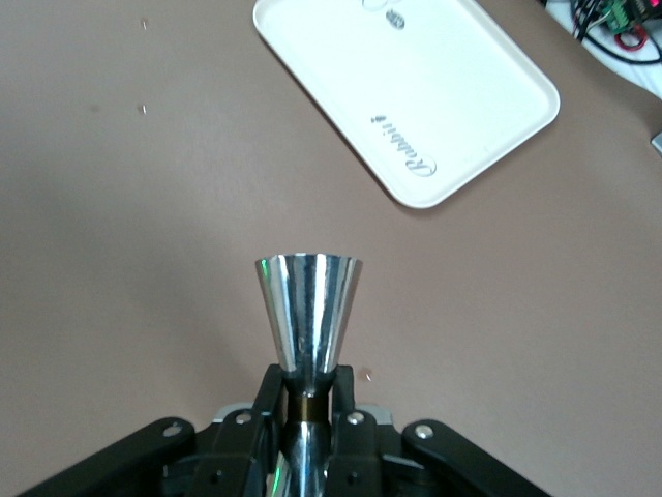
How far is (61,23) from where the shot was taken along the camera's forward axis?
0.45 metres

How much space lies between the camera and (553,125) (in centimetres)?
42.6

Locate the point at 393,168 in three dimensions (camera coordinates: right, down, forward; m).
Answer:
(0.061, -0.086, 0.409)

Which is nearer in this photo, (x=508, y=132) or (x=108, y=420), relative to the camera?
(x=108, y=420)

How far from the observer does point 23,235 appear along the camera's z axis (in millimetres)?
386

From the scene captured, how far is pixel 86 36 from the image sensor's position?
0.44 meters

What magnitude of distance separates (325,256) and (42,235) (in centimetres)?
37.5

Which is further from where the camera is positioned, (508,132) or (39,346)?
(508,132)

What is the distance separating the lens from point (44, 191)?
397 mm

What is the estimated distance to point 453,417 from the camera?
355 millimetres

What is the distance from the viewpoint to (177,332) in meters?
0.37

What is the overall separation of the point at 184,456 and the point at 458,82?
443 mm

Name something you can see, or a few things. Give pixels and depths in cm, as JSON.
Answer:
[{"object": "shiny metal jigger", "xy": [307, 311], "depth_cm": 13.8}]

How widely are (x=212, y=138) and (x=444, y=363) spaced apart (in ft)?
1.05

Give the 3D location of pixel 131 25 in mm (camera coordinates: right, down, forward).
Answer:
(-227, -256, 447)

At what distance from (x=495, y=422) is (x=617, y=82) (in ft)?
1.28

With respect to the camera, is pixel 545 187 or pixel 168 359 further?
pixel 545 187

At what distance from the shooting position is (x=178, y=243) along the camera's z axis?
0.39m
